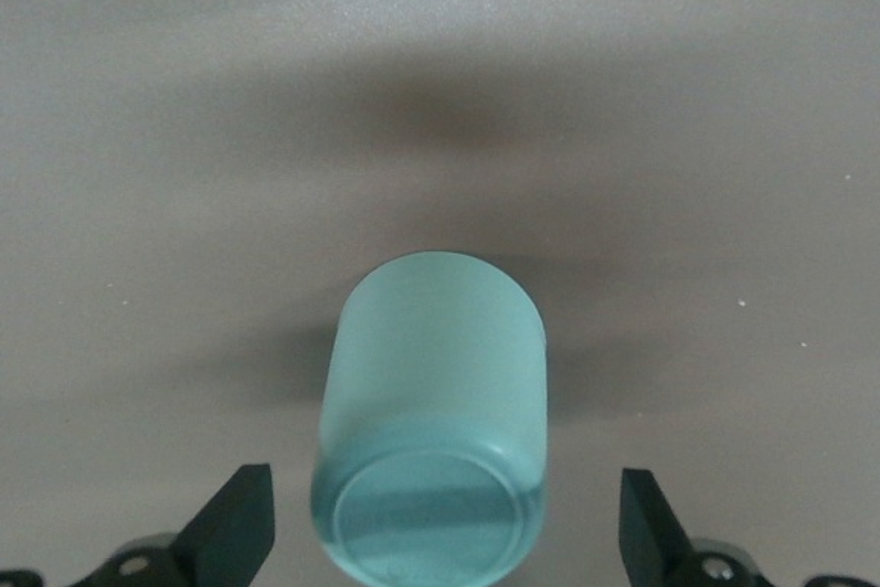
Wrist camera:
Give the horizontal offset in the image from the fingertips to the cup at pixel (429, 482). Left: 0.4 cm.
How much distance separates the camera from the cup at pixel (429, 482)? 13.2 cm.
